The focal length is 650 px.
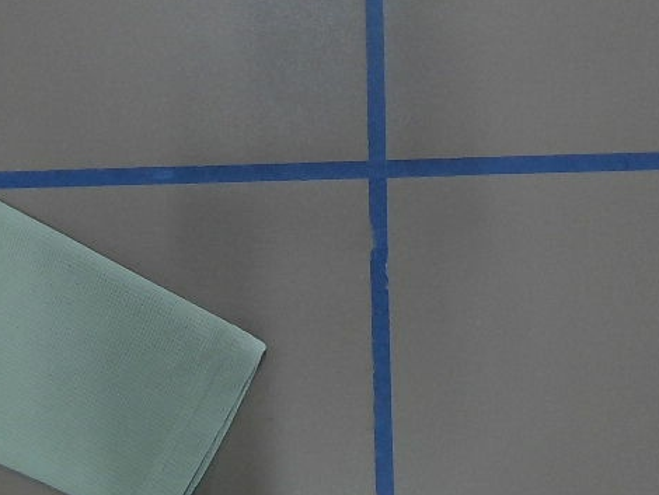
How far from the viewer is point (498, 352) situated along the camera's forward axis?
361mm

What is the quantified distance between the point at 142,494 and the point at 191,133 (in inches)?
8.03

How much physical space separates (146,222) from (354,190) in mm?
119

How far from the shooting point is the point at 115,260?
36.5cm

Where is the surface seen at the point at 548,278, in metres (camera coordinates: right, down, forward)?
(0.122, 0.017, 0.366)

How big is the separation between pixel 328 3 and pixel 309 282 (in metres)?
0.16

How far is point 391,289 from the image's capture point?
364mm

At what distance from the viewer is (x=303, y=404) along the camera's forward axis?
0.36 metres

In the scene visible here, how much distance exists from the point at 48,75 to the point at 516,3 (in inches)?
10.69

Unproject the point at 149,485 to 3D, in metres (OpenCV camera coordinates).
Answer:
(-0.100, 0.132, 0.348)

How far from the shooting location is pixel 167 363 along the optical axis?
359 mm

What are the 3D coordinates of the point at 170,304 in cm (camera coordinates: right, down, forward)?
(-9.0, 3.2, 36.2)

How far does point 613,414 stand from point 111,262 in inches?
11.49

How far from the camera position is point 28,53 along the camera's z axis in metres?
0.38

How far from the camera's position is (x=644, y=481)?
35.6 centimetres

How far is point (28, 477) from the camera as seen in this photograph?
354 millimetres

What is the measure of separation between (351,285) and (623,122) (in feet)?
0.58

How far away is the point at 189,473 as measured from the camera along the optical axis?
1.156ft
